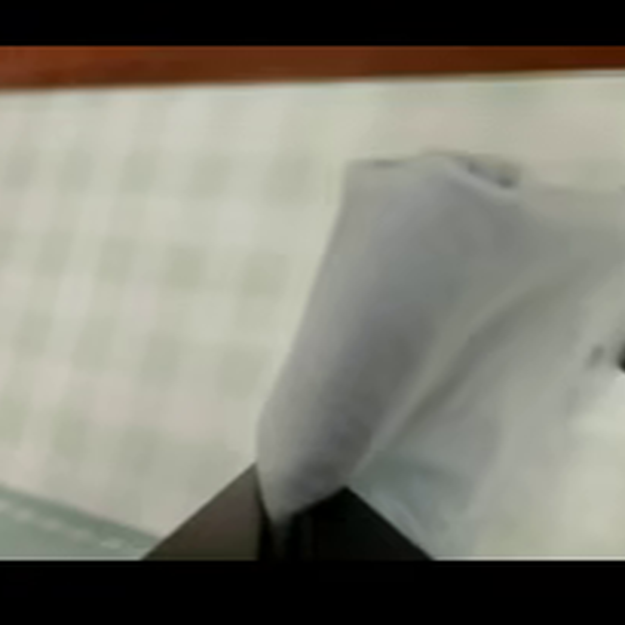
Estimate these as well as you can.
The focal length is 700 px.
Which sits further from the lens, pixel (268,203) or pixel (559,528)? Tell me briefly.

Ranking pixel (559,528) and pixel (268,203) by depth, the farther comes out as pixel (268,203).

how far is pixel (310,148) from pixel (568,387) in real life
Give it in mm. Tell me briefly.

Pixel (310,148) lies at a distance from pixel (568,387) of about 271 mm.

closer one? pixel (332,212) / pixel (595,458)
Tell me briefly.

Checking pixel (332,212) against pixel (595,458), the one with less depth is pixel (595,458).

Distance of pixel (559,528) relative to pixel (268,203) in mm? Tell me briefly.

The 3D distance between pixel (268,203) and pixel (559,528) comes to 326 mm.

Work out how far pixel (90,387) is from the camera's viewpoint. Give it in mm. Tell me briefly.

The camera sees pixel (90,387) at a depth of 630 mm.

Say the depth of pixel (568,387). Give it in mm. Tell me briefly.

From the lens, pixel (568,387) is about 458 mm away.

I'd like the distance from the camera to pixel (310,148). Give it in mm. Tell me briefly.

Pixel (310,148) has a depth from the camera of 574 mm.

